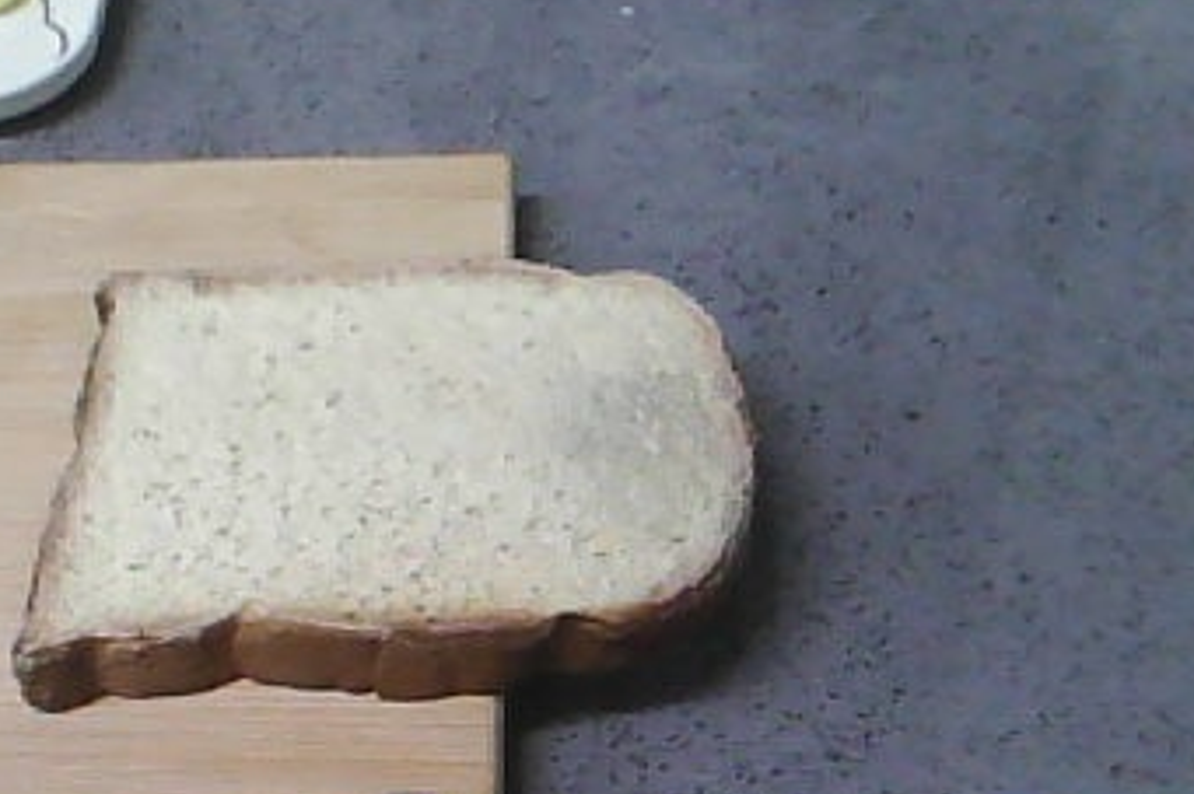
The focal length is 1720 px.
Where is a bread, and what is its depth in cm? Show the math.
Pixel: (411, 477)
Edges: (56, 491), (752, 470)
Apparent size = √((752 − 56)² + (491 − 470)²) = 696 px
Real size ≈ 13.5 cm
Depth = focal length × real size ÷ apparent size = 1720 × 13.5 ÷ 696 = 33.4 cm
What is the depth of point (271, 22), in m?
0.518
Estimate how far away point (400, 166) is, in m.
0.434
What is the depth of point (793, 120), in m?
0.460
